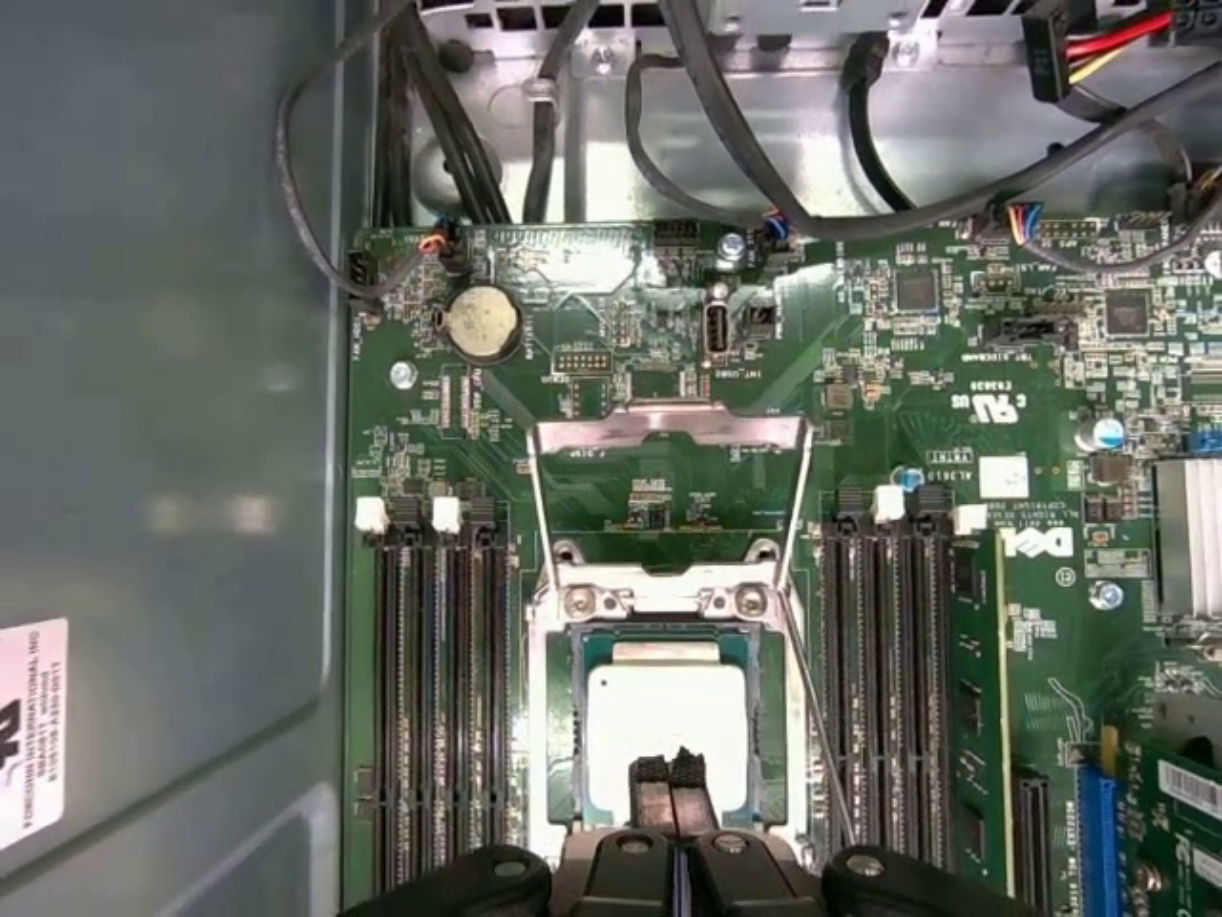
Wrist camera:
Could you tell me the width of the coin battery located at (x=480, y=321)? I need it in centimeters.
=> The span of the coin battery located at (x=480, y=321) from edge to edge is 2.2cm.
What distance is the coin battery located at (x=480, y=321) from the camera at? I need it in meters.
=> The camera is separated from the coin battery located at (x=480, y=321) by 0.212m.
